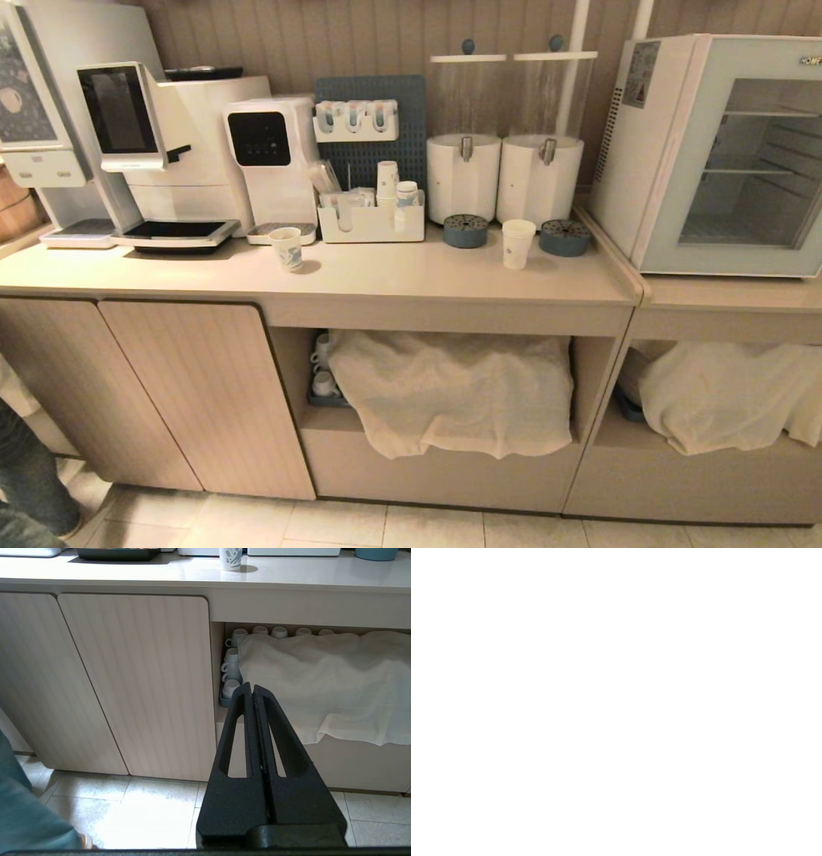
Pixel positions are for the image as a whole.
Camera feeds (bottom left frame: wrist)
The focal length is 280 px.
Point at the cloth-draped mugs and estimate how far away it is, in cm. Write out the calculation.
Pixel: (338, 684)
Endpoints: (338, 738), (341, 633)
Apparent span = √((341 − 338)² + (738 − 633)²) = 105 px
Real span ≈ 38.0 cm
Distance from the camera = focal length × real span ÷ apparent span = 280 × 38.0 ÷ 105 = 101.3 cm
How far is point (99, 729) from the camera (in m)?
1.071
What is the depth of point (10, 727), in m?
1.232
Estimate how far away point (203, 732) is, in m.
1.025
